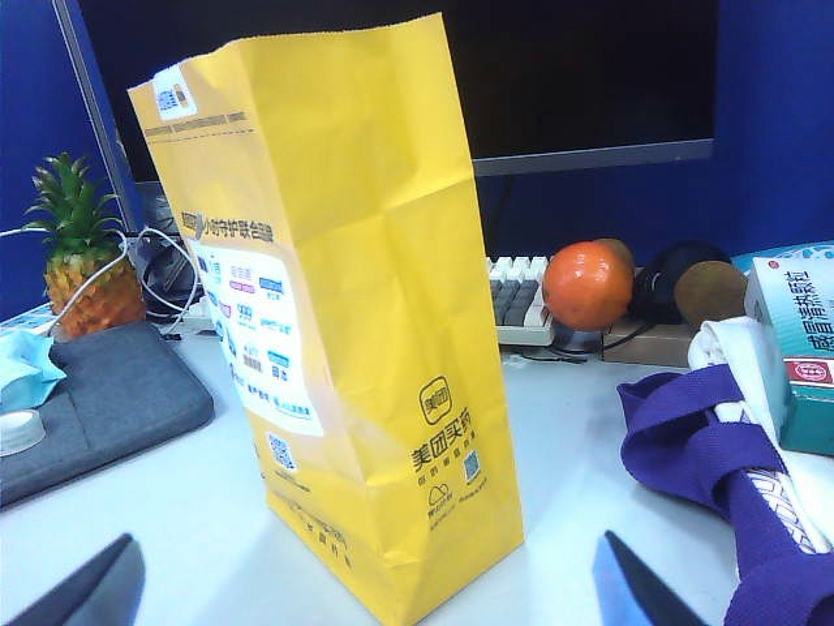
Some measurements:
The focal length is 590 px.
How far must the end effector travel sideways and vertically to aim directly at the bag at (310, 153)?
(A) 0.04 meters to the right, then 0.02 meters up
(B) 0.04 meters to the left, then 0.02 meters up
B
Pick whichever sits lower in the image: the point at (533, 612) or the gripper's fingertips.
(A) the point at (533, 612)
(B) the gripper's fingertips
A
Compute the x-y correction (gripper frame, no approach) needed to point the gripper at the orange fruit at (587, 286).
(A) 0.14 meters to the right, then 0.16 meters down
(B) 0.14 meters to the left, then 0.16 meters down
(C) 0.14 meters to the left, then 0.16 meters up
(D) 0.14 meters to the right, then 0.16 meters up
A
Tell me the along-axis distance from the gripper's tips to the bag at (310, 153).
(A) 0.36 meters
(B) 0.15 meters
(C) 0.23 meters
B
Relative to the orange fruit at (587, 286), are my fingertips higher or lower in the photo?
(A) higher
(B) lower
B
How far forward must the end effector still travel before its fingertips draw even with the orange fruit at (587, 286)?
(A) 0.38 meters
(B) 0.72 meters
A
